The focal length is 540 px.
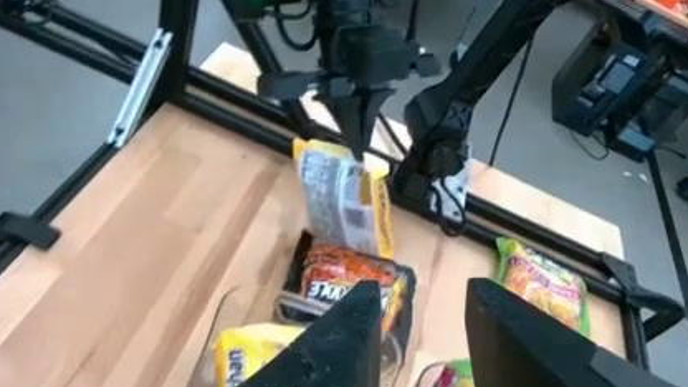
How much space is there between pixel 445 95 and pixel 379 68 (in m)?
0.209

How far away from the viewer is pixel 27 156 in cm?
161.0

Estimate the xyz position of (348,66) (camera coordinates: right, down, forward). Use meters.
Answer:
(0.004, -0.116, 0.492)

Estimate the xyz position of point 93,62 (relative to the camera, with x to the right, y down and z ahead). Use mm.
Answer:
(-339, -178, 741)

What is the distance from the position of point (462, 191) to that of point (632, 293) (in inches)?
11.43

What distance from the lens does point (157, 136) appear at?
700 mm

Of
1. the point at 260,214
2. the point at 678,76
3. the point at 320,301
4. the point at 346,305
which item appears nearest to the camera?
the point at 346,305

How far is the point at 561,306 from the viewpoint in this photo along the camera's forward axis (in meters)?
0.688

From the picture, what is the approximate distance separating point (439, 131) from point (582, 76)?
250.6cm

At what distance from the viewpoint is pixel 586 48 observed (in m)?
2.937

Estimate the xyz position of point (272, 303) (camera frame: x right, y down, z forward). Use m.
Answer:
(-0.078, 0.121, 0.588)

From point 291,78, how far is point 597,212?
230.2cm

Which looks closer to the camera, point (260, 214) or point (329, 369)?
point (329, 369)

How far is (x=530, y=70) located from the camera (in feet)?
10.416

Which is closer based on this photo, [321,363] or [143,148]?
[321,363]

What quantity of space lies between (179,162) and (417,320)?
355 millimetres

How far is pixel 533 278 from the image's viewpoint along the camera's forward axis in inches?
27.44

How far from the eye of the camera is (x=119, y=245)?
0.575 meters

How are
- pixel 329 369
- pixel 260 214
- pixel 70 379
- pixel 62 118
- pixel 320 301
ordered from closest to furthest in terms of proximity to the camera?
pixel 329 369 < pixel 70 379 < pixel 320 301 < pixel 260 214 < pixel 62 118

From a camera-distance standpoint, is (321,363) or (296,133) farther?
(296,133)

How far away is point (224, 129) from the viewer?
0.748m

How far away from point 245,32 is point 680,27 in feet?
9.710

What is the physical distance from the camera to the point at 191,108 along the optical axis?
74.3 centimetres
